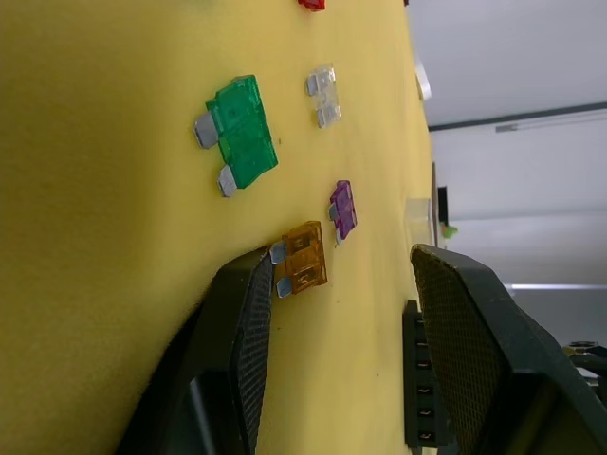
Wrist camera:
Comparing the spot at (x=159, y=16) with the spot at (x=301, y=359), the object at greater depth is the spot at (x=301, y=359).
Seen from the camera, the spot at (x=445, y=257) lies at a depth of 81 millimeters.
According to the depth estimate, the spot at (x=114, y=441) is 53 millimeters from the camera.
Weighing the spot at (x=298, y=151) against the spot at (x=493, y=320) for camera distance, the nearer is the spot at (x=493, y=320).
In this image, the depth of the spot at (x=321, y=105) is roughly 123 millimeters.
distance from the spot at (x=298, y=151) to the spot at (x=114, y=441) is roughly 82 millimeters
